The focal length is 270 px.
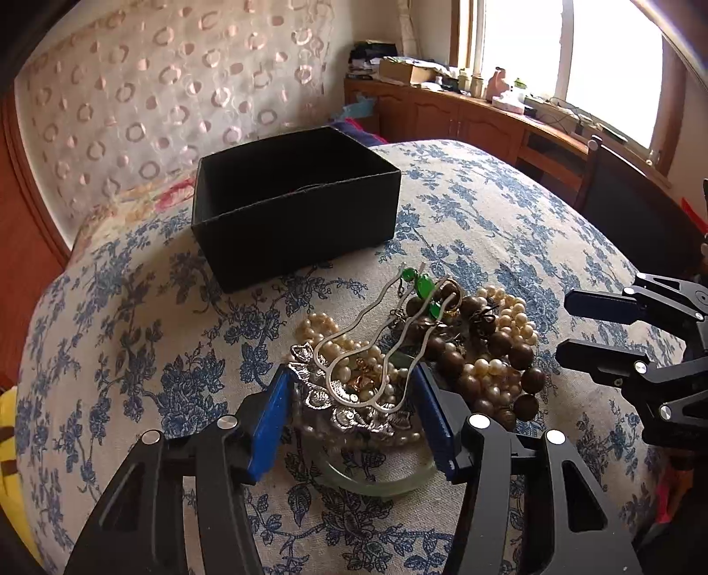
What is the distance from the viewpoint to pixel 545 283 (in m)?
0.173

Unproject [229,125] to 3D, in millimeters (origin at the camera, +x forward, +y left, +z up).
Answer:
(1494, 883, 1245)

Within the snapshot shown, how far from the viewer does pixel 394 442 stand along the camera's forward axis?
10.9cm

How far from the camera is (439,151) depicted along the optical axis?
32.9 centimetres

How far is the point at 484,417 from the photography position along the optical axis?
0.239ft

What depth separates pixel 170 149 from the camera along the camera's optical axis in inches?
53.02

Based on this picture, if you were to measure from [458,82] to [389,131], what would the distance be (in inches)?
24.16

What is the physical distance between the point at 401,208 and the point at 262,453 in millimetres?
214

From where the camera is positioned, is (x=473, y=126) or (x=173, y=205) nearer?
(x=173, y=205)

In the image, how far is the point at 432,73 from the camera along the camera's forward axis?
1206mm

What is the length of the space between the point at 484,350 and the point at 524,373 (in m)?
0.025

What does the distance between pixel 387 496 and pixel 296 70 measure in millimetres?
2219

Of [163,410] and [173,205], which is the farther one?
[173,205]

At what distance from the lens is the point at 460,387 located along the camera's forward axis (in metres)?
0.113

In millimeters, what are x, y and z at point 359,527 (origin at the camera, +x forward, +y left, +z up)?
(86, -3, -96)

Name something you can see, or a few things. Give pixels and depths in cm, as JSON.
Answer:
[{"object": "silver hairpin", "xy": [354, 354], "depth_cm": 12.5}, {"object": "black box", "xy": [291, 212], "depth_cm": 14.3}]

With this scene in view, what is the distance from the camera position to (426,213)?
22.2cm

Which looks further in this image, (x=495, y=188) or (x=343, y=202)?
(x=495, y=188)
